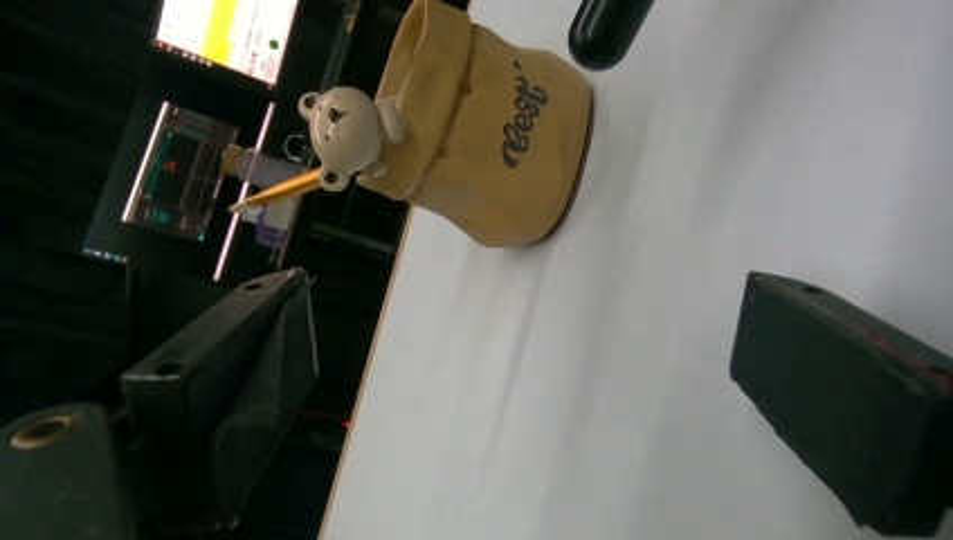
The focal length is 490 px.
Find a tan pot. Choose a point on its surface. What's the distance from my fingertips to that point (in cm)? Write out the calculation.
Where the fingertips would meet: pixel (519, 302), depth ≈ 11.4 cm
Tan pot: pixel (495, 97), depth ≈ 17.7 cm
Forward = object depth - fingertip depth = 17.7 - 11.4 = 6.3 cm
Right of the fingertips ≈ -0.3 cm
Down from the fingertips ≈ -7.0 cm
Distance = √(forward² + right² + down²) = √(6.3² + (-0.3)² + (-7.0)²) = 9.4 cm
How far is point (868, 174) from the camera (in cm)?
10.0
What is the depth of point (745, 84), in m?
0.134
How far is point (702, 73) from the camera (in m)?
0.150
